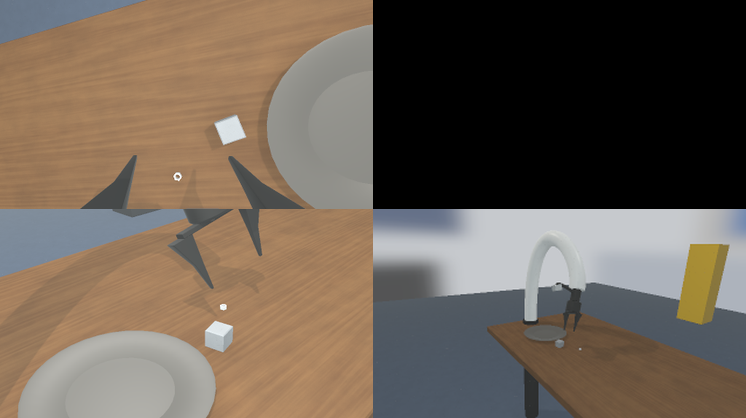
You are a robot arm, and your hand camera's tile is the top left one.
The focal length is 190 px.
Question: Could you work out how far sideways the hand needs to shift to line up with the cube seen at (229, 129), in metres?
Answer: Approximately 0.059 metres to the right.

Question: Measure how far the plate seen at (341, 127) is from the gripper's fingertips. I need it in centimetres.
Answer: It's 18.6 centimetres.

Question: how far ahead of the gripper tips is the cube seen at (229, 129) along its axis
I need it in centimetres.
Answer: That'd be 5.0 centimetres.

